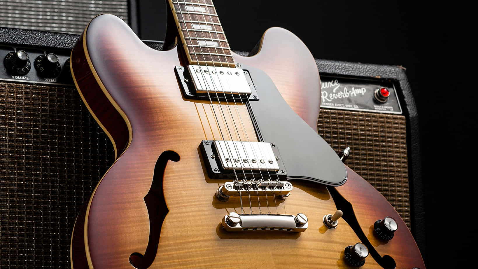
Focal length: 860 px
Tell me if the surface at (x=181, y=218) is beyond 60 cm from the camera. yes
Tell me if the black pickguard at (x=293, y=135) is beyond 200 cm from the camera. no
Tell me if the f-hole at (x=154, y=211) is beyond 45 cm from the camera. yes
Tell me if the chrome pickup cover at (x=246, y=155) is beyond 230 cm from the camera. no
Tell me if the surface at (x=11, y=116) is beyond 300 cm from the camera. no
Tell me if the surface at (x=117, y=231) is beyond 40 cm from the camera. yes
